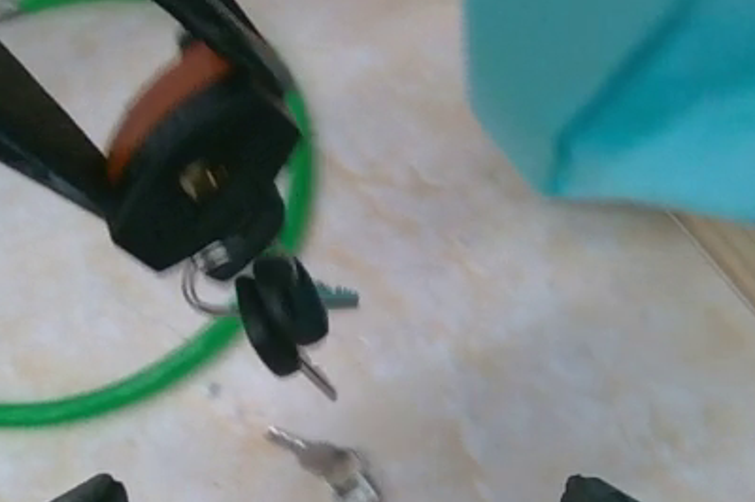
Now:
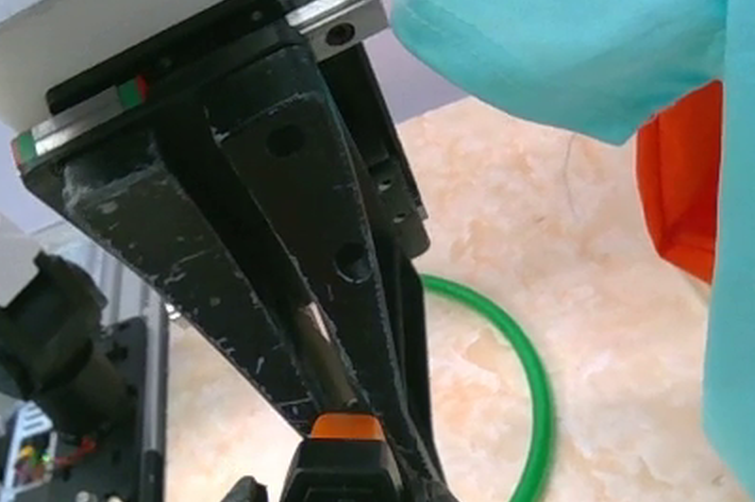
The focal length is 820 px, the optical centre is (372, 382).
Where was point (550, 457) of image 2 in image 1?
[313, 181]
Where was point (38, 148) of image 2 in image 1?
out of view
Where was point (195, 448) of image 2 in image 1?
out of view
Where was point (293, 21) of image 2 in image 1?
out of view
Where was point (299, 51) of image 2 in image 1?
out of view
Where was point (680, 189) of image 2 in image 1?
out of view
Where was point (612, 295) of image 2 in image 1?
out of view
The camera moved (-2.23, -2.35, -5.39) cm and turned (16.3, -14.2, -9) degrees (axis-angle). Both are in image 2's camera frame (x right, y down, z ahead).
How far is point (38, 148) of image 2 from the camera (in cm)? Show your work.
Same point in image 1: out of view, so can't triangulate
Depth by eye ≈ 15.8 cm
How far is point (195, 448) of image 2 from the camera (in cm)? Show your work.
Same point in image 1: out of view, so can't triangulate
Depth by eye ≈ 59.3 cm
